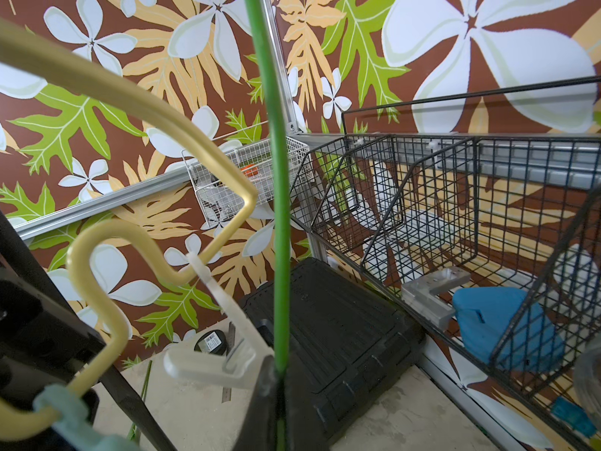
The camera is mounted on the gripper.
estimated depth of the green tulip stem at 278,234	78 millimetres
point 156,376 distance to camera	604 millimetres
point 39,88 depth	450 millimetres
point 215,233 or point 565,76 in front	point 565,76
